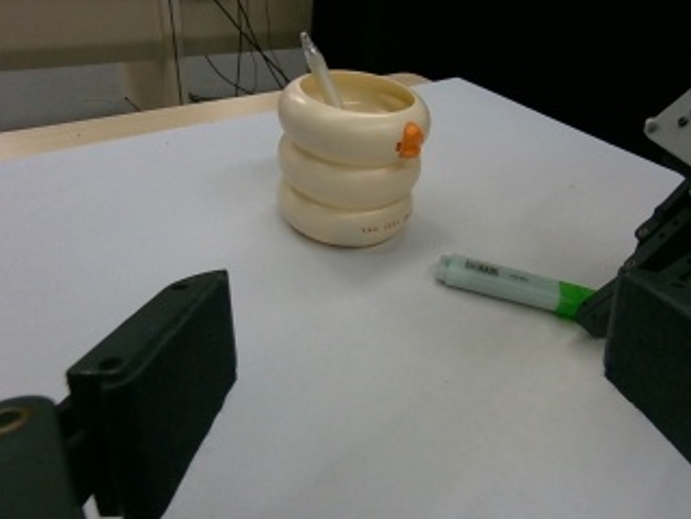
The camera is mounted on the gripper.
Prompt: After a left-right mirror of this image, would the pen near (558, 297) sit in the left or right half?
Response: Left

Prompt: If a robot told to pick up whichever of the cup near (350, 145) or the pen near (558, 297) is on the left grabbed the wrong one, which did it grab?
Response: The pen

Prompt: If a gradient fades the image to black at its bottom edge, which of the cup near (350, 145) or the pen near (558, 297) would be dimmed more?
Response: The pen

